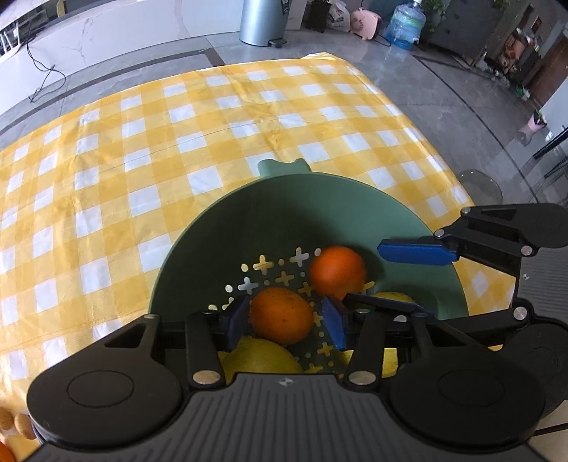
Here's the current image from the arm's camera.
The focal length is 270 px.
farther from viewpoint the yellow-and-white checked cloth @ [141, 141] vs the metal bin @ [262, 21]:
metal bin
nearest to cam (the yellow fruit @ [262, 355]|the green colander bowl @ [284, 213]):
yellow fruit
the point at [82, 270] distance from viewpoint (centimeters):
18.5
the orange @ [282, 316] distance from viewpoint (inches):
6.6
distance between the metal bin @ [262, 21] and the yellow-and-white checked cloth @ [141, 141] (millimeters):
1247
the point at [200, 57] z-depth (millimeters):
1027
